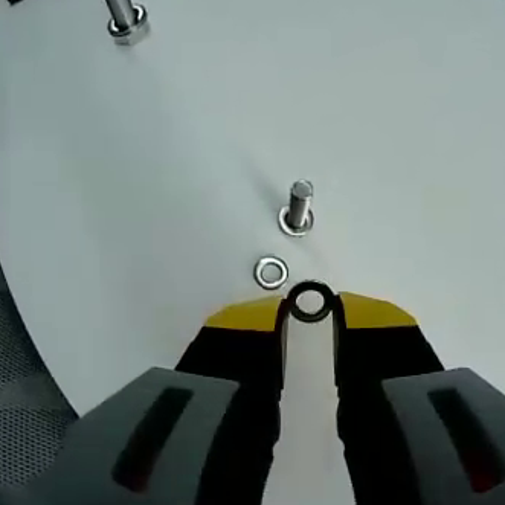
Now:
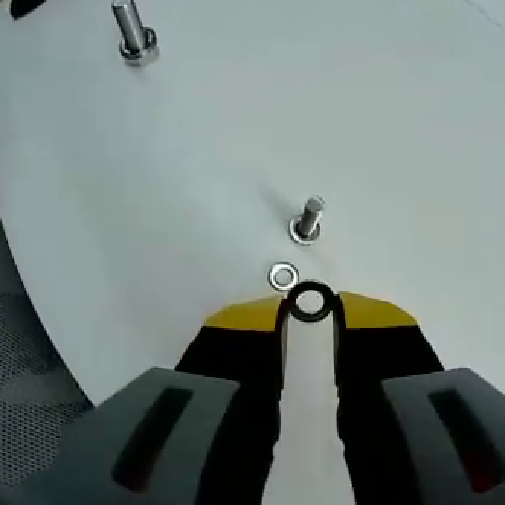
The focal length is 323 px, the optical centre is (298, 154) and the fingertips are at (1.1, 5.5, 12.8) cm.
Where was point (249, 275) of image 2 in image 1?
[235, 270]
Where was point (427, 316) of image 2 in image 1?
[427, 316]
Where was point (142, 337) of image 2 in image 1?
[127, 339]
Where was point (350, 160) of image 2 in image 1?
[349, 143]
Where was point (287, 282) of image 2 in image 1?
[275, 278]
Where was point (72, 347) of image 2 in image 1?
[56, 349]
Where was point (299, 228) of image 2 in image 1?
[289, 218]
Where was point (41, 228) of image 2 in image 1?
[27, 218]
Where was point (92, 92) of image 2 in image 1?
[81, 73]
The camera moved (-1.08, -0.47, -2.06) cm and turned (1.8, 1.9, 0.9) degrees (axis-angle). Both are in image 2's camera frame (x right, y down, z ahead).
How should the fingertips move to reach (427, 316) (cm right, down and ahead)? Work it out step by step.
Same point in image 1: (427, 316)
Lens distortion: too large to triangulate
Depth by eye ≈ 19.0 cm
Right of the camera ≈ 9.0 cm
Down from the camera ≈ 11.2 cm
Offset = (right, down, depth) − fingertips = (9.0, 11.2, 19.0) − (1.1, 5.5, 12.8) = (7.9, 5.7, 6.2) cm
Is that point where the fingertips would close? no
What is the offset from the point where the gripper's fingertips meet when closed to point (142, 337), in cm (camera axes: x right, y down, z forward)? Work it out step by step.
Same point in image 1: (127, 339)
Lens distortion: too large to triangulate
Depth by eye ≈ 16.9 cm
Right of the camera ≈ -10.2 cm
Down from the camera ≈ 12.1 cm
Offset = (right, down, depth) − fingertips = (-10.2, 12.1, 16.9) − (1.1, 5.5, 12.8) = (-11.3, 6.6, 4.1) cm
Is that point where the fingertips would close? no
